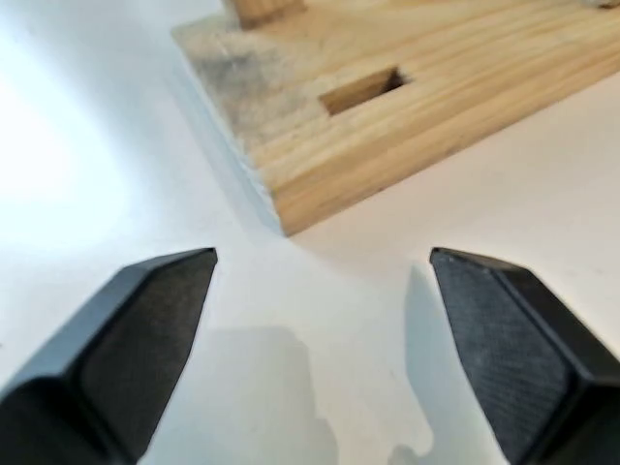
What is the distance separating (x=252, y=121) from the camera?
0.121 metres

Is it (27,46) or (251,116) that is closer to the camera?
(251,116)

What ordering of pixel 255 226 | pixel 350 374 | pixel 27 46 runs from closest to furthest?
pixel 350 374 → pixel 255 226 → pixel 27 46

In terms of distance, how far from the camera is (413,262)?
0.118 metres

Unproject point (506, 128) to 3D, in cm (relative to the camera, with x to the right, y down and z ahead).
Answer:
(10.0, -6.2, 15.3)

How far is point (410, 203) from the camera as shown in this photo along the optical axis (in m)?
0.133

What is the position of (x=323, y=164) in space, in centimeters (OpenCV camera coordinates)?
(0.3, -3.0, 10.8)

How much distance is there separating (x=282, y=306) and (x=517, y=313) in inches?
2.96

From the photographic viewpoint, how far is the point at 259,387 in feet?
0.325

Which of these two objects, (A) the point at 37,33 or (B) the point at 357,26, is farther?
(A) the point at 37,33

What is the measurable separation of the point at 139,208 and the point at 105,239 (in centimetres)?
2.0

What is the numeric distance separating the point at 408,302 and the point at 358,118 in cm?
7.5

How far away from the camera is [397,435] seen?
9.2 centimetres

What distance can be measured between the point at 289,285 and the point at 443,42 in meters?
0.137

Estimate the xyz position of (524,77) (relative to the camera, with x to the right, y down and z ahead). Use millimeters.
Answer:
(96, -77, 133)

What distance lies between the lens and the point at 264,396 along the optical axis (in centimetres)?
9.8

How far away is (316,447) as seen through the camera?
3.59 inches

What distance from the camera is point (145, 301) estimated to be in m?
0.064

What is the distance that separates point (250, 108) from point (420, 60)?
0.266 ft

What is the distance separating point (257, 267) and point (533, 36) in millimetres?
173

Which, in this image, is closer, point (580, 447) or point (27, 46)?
point (580, 447)

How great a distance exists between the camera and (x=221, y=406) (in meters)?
0.096

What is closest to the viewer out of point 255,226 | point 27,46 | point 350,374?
point 350,374
